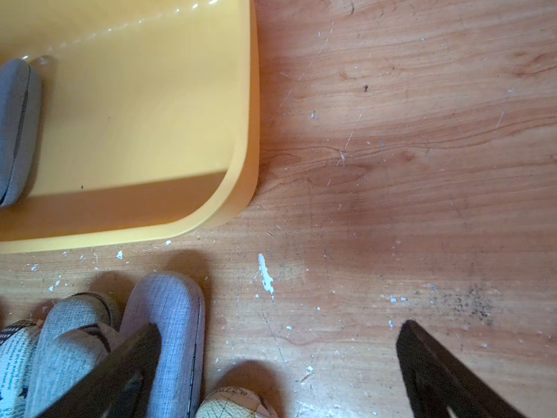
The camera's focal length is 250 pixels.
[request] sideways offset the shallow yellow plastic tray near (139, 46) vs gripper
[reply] Maybe 15.9 cm to the left.
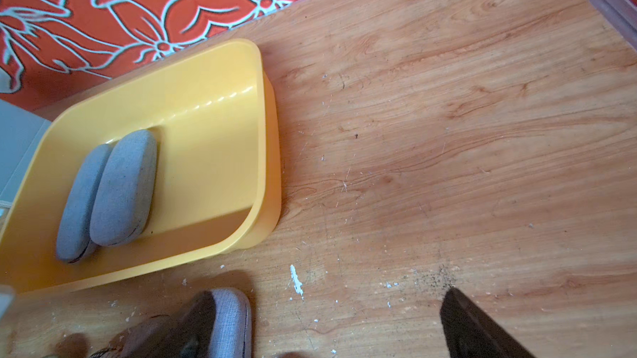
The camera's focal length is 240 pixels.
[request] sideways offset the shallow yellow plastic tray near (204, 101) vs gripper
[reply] Maybe 19.8 cm to the left.
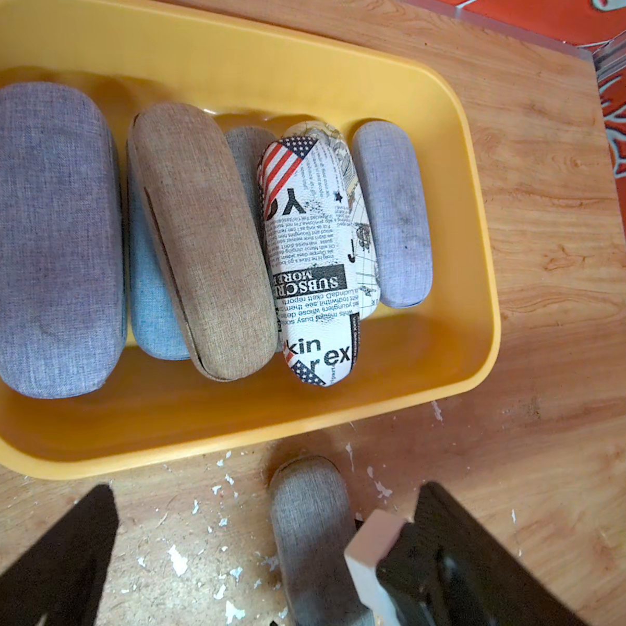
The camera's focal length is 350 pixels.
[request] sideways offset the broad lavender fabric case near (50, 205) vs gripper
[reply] Maybe 11.1 cm to the left.
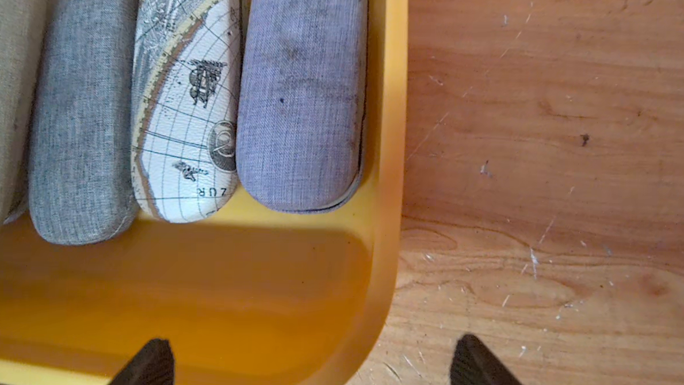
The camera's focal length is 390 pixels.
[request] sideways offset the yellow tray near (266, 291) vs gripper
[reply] Maybe 2.7 cm to the left.
